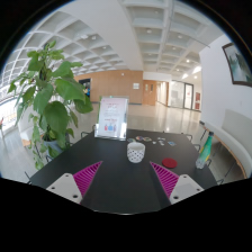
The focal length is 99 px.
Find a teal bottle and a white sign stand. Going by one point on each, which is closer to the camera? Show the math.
Teal bottle: at (205, 152), depth ≈ 35.4 cm
White sign stand: at (112, 117), depth ≈ 74.8 cm
Depths: 35.4 < 74.8
Closer: teal bottle
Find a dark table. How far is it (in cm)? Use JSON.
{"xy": [107, 186], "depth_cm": 32.2}
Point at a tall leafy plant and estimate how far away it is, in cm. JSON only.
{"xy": [47, 99], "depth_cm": 38.4}
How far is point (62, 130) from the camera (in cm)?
55.7
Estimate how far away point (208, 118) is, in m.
2.463
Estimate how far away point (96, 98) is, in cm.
759.6
